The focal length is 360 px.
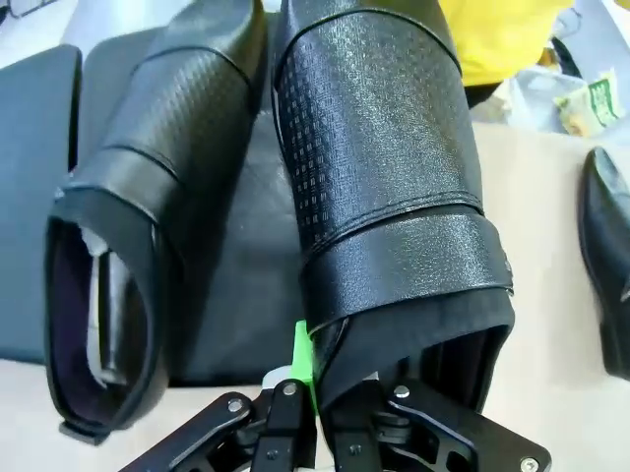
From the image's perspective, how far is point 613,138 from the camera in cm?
119.8

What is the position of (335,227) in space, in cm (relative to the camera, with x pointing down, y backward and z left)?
(-0.4, -9.8, -0.5)

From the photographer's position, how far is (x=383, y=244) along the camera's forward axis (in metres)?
0.09

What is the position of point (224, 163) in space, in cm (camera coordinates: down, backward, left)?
(-4.1, -17.9, 4.8)

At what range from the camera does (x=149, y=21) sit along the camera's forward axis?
137.9cm

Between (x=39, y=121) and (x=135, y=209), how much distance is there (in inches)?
6.95

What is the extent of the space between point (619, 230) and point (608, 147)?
0.522ft

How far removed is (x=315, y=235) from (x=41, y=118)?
247 mm

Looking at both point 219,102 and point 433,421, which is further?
point 219,102

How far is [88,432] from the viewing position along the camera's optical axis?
0.411 feet

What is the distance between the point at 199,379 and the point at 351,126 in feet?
0.65

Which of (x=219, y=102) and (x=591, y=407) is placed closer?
(x=219, y=102)

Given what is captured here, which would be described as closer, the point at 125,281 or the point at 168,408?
the point at 125,281

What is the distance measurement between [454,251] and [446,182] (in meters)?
0.02

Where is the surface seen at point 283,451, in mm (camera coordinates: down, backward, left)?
(50, -76, 8)

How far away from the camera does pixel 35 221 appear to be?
209 millimetres

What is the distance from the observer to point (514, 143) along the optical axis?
1.122 ft

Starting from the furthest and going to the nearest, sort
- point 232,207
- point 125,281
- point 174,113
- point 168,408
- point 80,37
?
1. point 80,37
2. point 168,408
3. point 232,207
4. point 125,281
5. point 174,113

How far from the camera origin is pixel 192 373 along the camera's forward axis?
0.732ft

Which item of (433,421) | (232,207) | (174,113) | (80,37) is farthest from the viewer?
(80,37)

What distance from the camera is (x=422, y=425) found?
0.277 ft

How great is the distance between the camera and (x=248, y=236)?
22.4 cm

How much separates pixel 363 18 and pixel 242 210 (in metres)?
0.14
